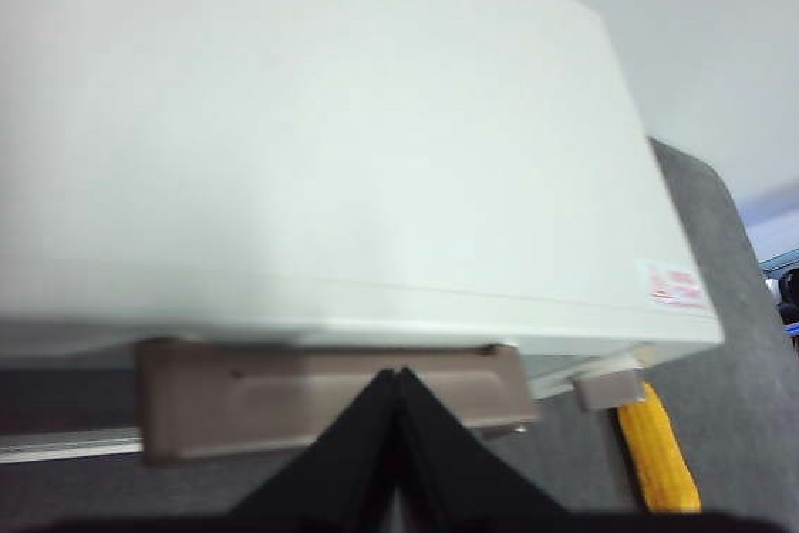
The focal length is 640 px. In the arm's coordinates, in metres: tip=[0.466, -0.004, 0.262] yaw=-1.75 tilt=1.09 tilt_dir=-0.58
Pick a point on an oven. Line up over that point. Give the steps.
Oven: pixel (285, 131)
Spot straight below the gripper: (298, 463)
Gap right in the image ≈ -0.015 m
Gap up in the image ≈ 0.094 m
Image right, in the arm's axes = (cos(yaw), sin(yaw)) = (cos(-1.75), sin(-1.75)) = (-0.178, -0.984)
Image up, in the arm's axes = (-sin(yaw), cos(yaw)) = (0.984, -0.178)
Move = gap right × image right + gap up × image up = -0.015 × (-0.178, -0.984) + 0.094 × (0.984, -0.178) = (0.095, -0.002) m
Target = tip + move = (0.466, -0.004) + (0.095, -0.002) = (0.561, -0.006) m
Distance to move = √(0.095² + (-0.002)²) = 0.095 m
Already lined up (within 0.02 m)? 0.095 ≥ 0.02, so no
